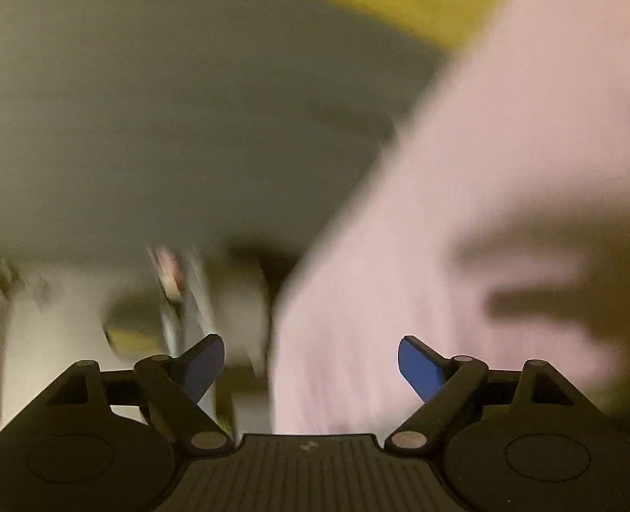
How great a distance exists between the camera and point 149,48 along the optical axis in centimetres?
68.7

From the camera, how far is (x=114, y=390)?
0.244ft

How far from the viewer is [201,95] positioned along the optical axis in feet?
2.80

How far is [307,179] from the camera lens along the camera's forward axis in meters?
1.22

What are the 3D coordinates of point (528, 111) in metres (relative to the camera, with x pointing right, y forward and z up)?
(0.114, 0.141, 0.078)

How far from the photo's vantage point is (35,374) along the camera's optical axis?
68.68 inches

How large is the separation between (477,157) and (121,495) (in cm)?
21.9

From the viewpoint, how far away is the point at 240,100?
88.7 cm

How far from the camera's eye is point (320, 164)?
3.758 ft

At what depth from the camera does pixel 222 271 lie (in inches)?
67.55

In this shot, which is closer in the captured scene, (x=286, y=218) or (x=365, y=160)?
(x=365, y=160)

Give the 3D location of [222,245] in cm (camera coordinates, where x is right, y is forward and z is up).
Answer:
(-44.9, 159.6, 5.4)

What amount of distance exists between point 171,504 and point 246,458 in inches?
0.66

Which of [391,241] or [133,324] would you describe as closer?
[391,241]

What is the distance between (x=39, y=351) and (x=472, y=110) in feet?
9.20

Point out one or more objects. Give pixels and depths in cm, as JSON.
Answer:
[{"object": "pink bedcover", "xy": [463, 224], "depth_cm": 19.6}]

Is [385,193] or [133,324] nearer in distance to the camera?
[385,193]

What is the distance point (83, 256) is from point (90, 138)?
3.099 feet
